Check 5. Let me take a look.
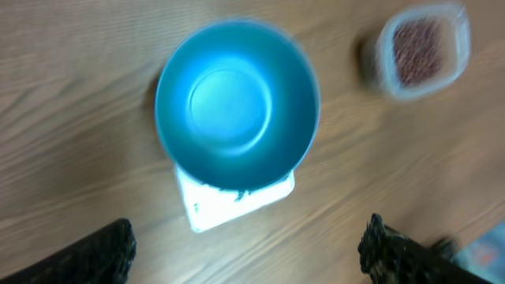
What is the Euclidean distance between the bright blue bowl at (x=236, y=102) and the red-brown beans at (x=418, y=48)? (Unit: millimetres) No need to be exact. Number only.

305

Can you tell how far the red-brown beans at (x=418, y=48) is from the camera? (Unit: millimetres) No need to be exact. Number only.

395

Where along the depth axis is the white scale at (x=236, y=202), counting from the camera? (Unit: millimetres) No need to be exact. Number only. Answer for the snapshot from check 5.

354

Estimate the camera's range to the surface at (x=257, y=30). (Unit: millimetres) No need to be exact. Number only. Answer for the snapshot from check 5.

247

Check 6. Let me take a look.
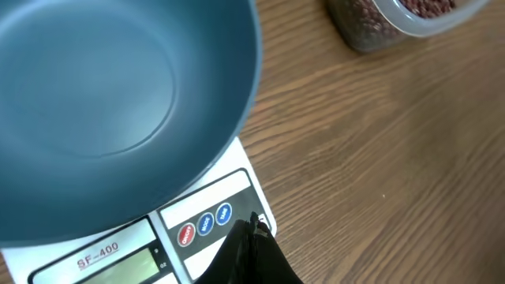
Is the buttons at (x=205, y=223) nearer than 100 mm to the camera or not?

no

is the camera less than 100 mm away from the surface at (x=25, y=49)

no

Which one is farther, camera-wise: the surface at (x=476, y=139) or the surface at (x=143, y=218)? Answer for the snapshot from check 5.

surface at (x=476, y=139)

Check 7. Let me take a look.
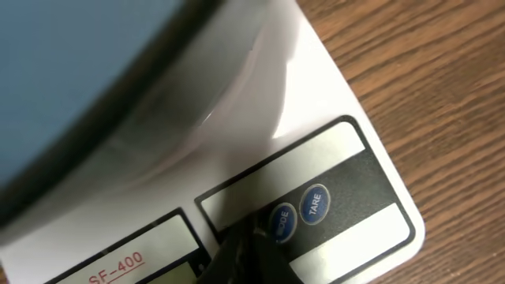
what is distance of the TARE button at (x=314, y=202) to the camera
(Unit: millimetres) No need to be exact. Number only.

98

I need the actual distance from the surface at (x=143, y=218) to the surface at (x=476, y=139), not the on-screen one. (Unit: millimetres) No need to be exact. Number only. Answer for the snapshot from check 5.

676

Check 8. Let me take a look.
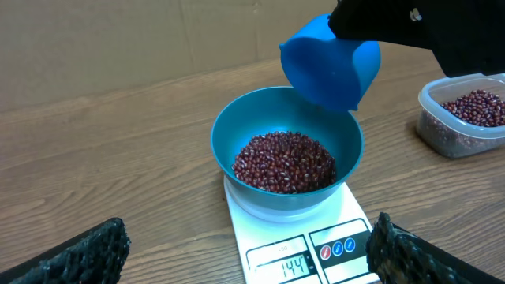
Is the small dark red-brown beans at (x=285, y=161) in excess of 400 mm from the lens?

no

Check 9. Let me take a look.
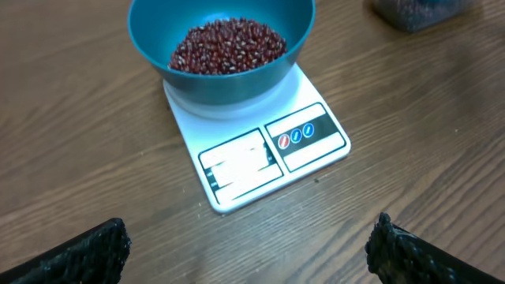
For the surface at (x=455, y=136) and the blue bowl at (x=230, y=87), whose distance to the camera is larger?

surface at (x=455, y=136)

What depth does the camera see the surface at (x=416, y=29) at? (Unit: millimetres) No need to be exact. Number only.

348

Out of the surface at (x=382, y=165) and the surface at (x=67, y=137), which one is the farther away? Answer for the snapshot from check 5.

surface at (x=382, y=165)

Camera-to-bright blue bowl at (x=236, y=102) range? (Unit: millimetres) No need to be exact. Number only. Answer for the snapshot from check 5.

312

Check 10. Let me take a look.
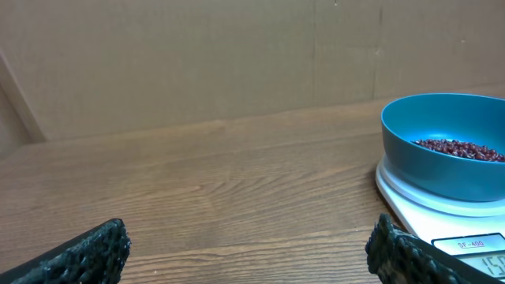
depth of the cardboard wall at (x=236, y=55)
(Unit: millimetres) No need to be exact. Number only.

571

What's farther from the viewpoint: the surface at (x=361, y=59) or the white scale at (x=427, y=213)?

surface at (x=361, y=59)

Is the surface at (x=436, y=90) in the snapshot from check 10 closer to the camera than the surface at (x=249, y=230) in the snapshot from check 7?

no

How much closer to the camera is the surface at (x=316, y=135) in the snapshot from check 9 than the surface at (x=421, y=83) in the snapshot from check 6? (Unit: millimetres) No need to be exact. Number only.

45

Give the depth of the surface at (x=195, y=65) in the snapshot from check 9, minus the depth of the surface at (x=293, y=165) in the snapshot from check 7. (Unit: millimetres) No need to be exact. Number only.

168

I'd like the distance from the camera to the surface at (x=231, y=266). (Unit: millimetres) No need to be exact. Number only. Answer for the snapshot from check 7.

61

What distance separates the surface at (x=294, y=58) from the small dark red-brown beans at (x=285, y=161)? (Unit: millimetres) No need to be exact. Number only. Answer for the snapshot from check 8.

125

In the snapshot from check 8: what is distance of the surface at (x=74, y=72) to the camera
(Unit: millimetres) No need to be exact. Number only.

508

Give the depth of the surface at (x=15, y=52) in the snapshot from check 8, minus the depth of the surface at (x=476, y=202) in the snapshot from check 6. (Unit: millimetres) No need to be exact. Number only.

162

